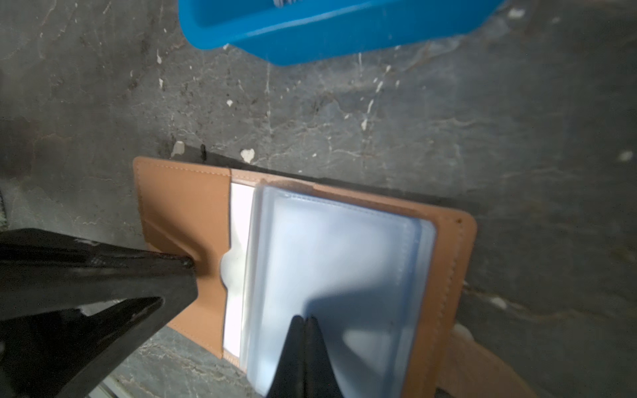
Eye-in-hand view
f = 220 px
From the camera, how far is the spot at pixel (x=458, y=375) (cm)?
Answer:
8.3 cm
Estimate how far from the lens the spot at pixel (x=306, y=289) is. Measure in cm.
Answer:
9.5 cm
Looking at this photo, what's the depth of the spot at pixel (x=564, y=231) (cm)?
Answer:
6.7 cm
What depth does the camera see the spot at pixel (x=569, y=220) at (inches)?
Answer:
2.6 in
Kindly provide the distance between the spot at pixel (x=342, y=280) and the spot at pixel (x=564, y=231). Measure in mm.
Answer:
71 mm
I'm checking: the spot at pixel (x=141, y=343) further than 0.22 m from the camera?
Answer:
No
